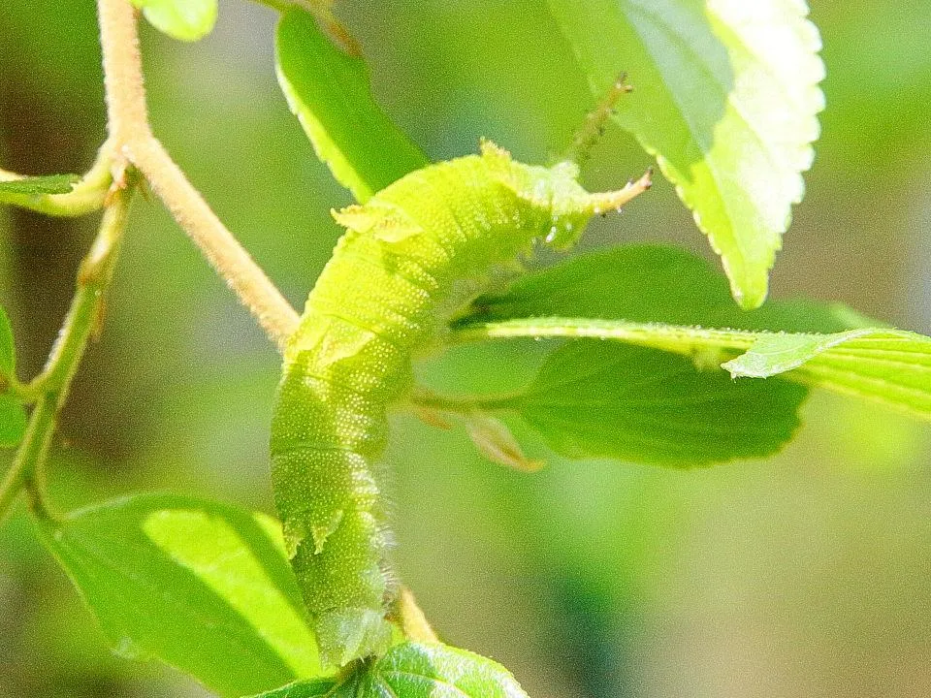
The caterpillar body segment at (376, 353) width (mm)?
Roughly 7 mm.
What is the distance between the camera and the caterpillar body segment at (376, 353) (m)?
Roughly 0.099 m.
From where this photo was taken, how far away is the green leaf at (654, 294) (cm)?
Roughly 10.4 cm.
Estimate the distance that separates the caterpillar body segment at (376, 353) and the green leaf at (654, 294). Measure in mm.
Roughly 20 mm.
